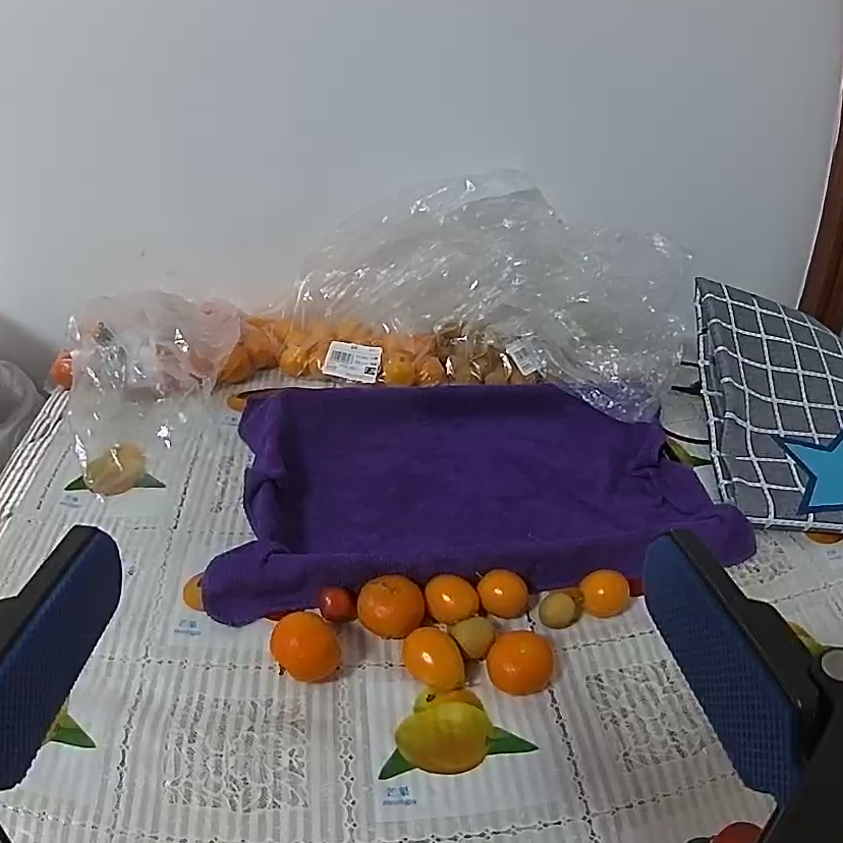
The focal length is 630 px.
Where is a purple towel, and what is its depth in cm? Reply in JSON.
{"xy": [446, 482], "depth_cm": 49.8}
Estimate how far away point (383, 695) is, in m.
0.33
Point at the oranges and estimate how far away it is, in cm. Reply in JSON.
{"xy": [395, 607], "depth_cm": 35.8}
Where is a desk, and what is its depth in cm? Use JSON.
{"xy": [293, 768], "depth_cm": 27.7}
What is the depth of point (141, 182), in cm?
63.3
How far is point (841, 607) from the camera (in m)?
0.35
